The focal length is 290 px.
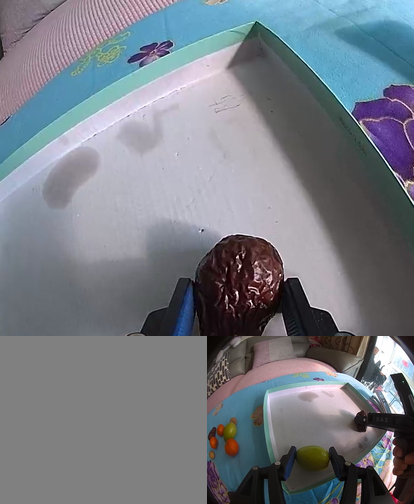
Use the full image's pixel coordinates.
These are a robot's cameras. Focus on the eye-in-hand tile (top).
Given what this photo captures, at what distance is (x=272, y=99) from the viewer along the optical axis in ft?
0.602

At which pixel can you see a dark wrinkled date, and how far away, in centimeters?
(237,303), 9.7 centimeters

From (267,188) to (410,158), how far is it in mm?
83

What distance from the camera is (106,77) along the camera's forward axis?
0.273 metres

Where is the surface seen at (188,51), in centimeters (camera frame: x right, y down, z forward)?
(-1.4, -8.5, 19.8)

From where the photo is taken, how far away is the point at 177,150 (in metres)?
0.185

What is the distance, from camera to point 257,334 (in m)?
0.099

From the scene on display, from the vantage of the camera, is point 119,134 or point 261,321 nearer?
point 261,321

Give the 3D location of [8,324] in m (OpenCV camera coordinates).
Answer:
(-0.160, 0.112, 0.161)

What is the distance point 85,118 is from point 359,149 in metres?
0.191

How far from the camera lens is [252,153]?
16.6 centimetres

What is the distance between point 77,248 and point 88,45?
31.9cm

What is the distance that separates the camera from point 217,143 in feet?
0.583

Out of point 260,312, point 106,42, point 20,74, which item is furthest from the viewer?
point 20,74

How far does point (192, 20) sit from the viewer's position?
0.922 ft

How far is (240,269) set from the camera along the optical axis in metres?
0.101

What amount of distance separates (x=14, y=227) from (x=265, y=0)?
0.323 metres

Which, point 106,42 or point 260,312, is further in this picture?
point 106,42
